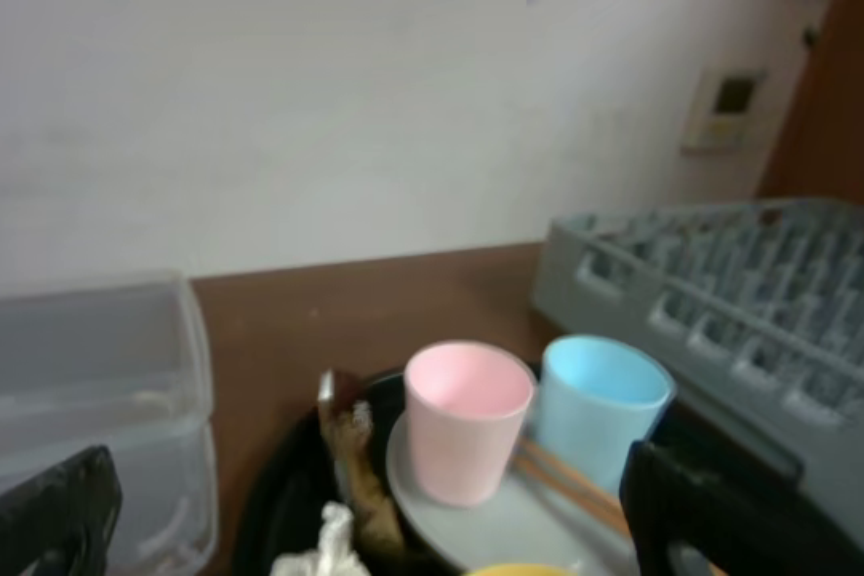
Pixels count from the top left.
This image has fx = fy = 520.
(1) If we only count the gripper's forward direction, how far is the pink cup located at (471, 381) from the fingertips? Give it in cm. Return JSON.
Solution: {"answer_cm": 21.4}
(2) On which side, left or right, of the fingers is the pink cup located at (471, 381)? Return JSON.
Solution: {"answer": "right"}
